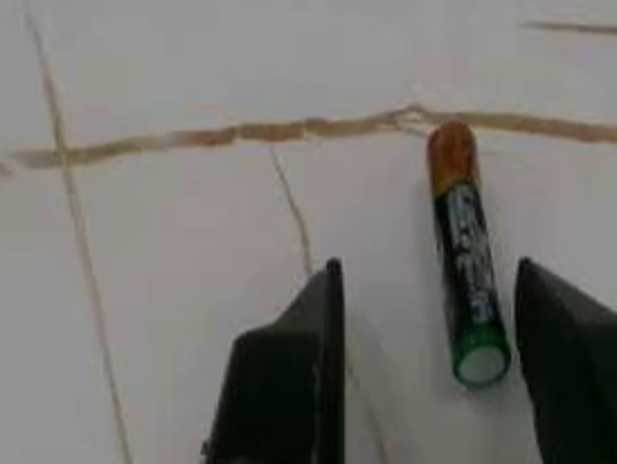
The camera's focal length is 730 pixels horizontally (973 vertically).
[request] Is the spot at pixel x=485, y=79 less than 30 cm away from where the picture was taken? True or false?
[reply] true
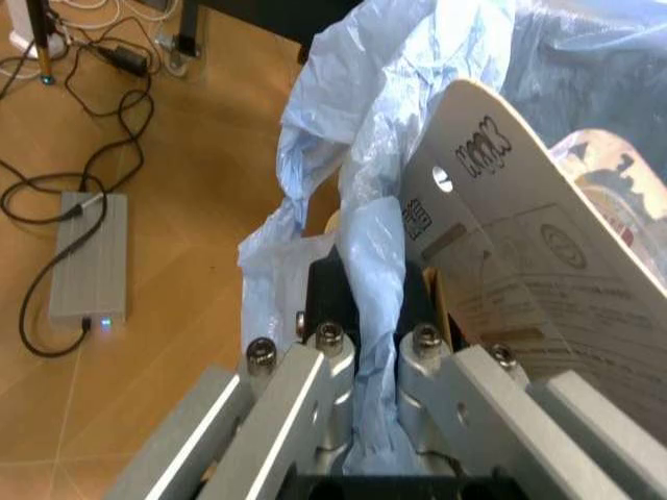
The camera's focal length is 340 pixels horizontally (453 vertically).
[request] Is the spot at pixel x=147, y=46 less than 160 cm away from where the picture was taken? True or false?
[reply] true
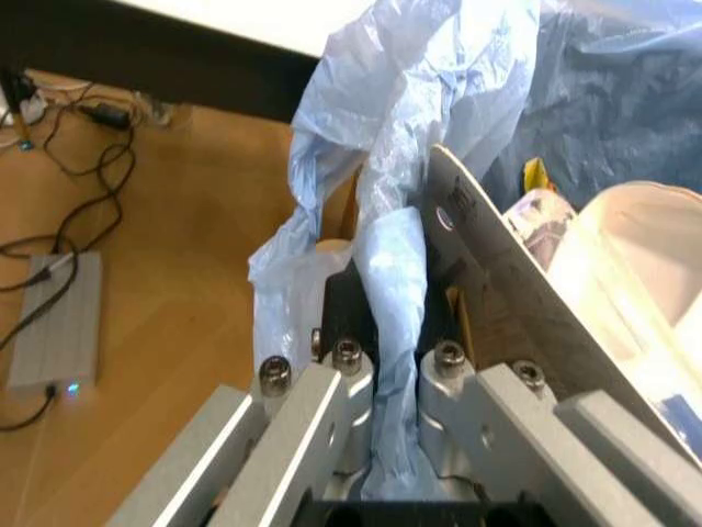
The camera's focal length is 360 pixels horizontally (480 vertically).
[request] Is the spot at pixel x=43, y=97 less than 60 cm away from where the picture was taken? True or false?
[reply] false
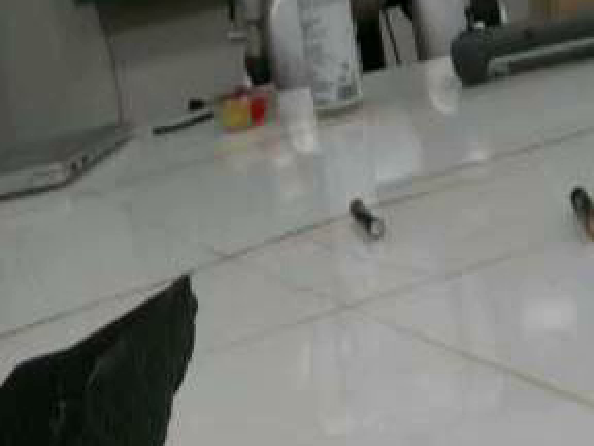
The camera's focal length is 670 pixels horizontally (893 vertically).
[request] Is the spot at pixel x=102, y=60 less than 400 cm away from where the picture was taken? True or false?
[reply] true
